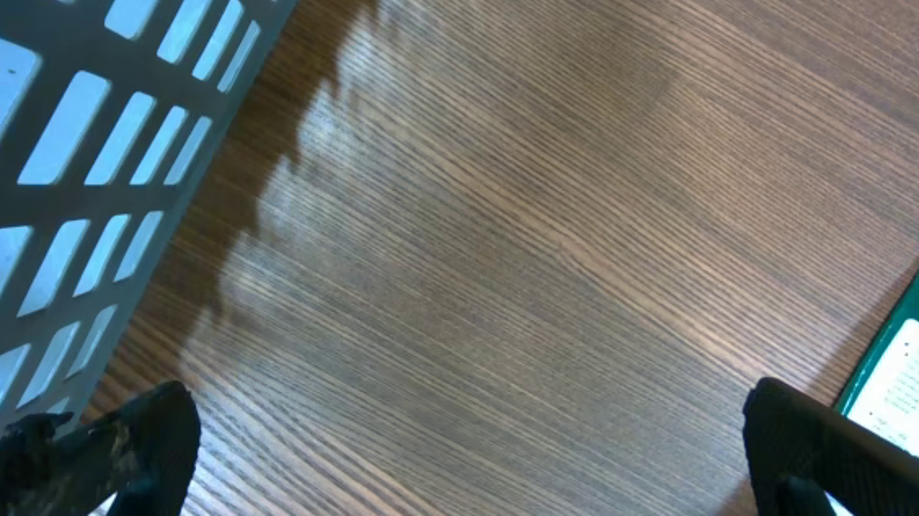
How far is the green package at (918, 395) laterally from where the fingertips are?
right 21.1 cm

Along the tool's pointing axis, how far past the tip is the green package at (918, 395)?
11.7 cm

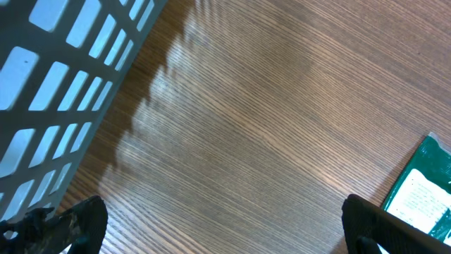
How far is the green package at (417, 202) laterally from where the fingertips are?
right 20.0 cm

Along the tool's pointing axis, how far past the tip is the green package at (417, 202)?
10.8 cm

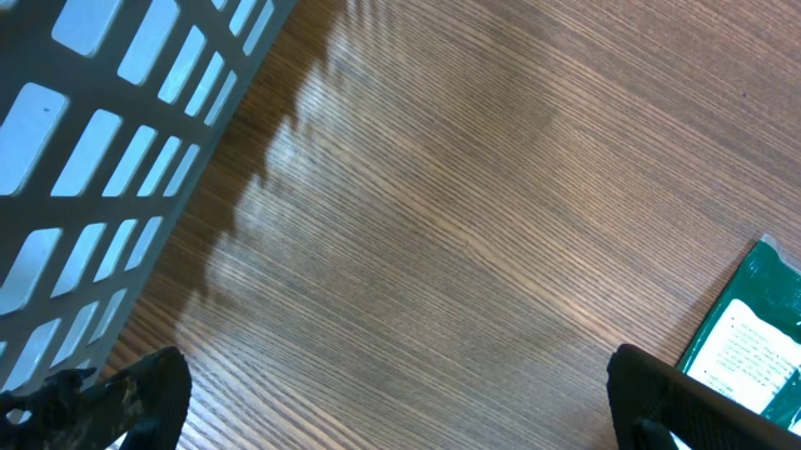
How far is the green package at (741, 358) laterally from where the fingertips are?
right 20.0 cm

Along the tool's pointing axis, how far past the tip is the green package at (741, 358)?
10.8 cm

